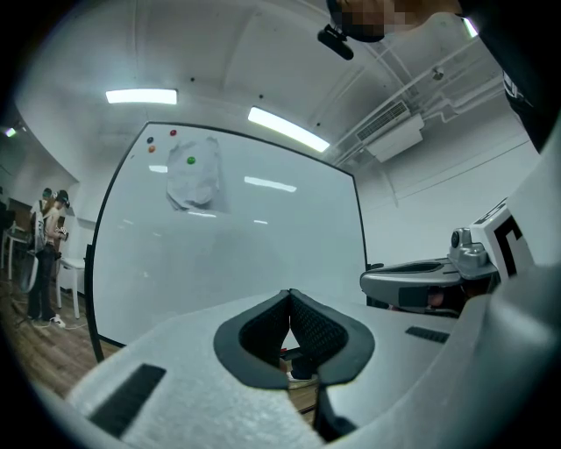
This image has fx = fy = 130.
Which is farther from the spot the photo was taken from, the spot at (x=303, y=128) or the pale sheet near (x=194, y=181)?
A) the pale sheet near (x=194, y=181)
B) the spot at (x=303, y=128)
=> B)
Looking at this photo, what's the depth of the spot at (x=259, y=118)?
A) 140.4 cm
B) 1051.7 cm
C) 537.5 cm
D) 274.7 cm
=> A)
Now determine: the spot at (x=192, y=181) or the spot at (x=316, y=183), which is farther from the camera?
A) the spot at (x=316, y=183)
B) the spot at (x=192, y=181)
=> A)
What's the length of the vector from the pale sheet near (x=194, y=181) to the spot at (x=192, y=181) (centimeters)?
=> 0.7 cm.
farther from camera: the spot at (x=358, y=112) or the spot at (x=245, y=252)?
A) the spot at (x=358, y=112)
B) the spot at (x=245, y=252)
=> A)
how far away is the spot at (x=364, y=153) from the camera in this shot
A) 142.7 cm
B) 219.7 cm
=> B)
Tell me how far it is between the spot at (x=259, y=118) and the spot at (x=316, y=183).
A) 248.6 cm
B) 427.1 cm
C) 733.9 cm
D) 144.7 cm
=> D)
